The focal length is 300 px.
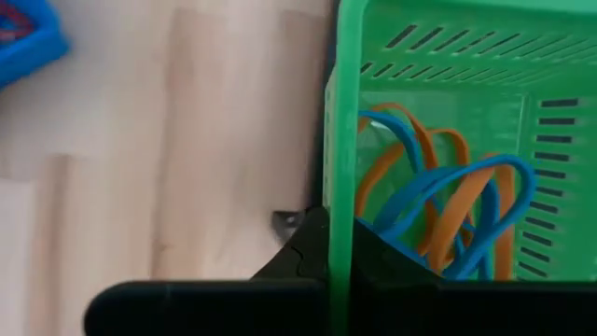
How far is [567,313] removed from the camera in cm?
3.6

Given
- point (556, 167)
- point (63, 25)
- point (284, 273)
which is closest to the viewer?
point (284, 273)

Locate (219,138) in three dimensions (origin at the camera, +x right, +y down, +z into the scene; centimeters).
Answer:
(-7.4, -2.9, 27.5)

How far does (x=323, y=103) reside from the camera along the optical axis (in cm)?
29.6

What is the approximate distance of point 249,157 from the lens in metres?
0.28

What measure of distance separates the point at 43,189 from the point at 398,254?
29.3 cm

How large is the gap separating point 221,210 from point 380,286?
24.0 centimetres

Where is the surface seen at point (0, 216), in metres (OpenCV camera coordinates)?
(-0.241, 0.036, 0.240)

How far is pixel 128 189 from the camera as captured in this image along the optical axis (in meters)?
0.26

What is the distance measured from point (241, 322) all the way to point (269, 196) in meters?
0.25

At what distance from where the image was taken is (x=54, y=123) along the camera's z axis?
245mm

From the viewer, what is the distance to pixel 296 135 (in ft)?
0.95

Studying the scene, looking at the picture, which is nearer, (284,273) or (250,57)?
(284,273)

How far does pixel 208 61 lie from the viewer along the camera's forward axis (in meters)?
0.27

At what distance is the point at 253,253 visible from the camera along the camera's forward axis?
0.29 metres

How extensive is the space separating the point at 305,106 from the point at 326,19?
0.289 feet

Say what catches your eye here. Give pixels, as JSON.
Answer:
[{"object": "green tray", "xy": [448, 56]}]

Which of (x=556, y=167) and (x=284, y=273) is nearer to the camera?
(x=284, y=273)
